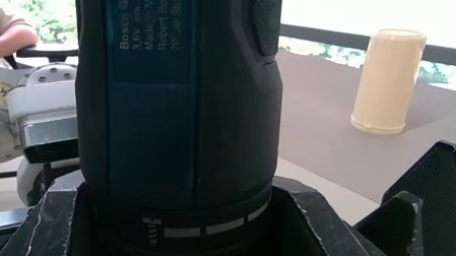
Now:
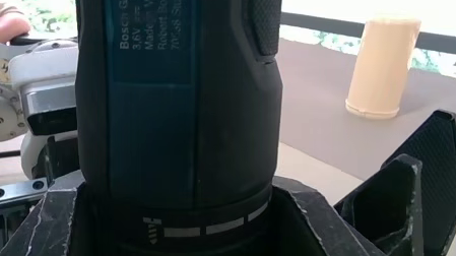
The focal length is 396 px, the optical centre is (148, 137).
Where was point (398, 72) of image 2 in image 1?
[404, 88]
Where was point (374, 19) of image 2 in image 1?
[378, 36]
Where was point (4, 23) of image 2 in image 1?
[11, 35]
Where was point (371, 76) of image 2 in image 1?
[376, 92]
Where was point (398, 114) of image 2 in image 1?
[404, 129]
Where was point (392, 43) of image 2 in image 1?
[397, 58]
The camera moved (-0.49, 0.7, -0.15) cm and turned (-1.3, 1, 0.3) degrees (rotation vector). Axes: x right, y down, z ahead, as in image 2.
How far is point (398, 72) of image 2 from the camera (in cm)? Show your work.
Match in image 1: (404, 88)
Lens distortion: small
Corrected for the turn = (404, 88) rotated by (1.3, -1, -0.3) degrees = (395, 78)
Parallax in y = 78 − 72 = 6 px, too small to triangulate
Estimated depth ≈ 44.1 cm
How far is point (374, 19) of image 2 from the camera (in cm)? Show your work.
Match in image 1: (378, 36)
Lens distortion: small
Corrected for the turn = (378, 36) rotated by (1.3, -1, -0.3) degrees = (370, 26)
Parallax in y = 26 − 19 = 7 px, too small to triangulate
Estimated depth ≈ 44.6 cm
